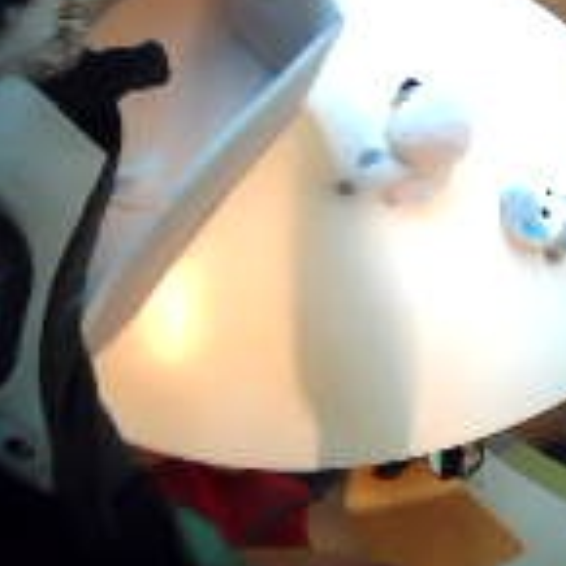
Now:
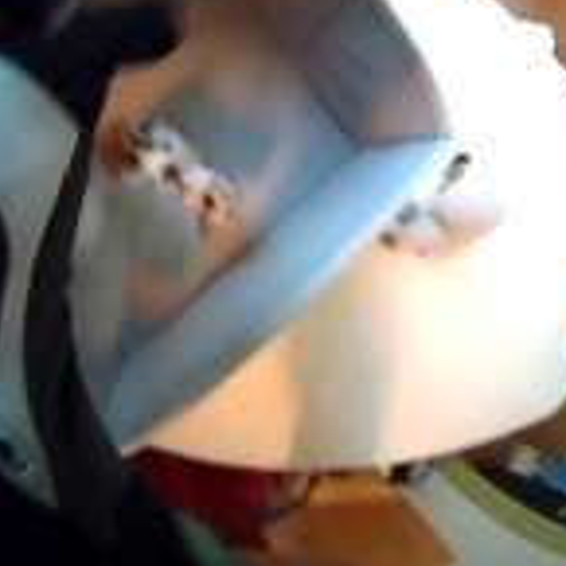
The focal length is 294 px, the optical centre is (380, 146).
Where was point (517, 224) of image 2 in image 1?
[513, 166]
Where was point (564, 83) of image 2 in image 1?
[538, 17]
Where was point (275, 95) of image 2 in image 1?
[210, 60]
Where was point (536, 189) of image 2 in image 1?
[528, 126]
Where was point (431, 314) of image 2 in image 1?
[427, 276]
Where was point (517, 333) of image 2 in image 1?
[540, 291]
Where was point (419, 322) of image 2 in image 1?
[415, 287]
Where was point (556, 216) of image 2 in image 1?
[559, 154]
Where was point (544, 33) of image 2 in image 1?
out of view
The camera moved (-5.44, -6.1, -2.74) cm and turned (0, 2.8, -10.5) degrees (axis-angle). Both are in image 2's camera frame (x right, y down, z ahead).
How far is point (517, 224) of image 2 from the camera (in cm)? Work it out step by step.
In image 1: (513, 166)
Lens distortion: too large to triangulate
Depth ~ 41.7 cm
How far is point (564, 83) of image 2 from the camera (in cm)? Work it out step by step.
In image 1: (538, 17)
Lens distortion: too large to triangulate
Depth ~ 51.5 cm
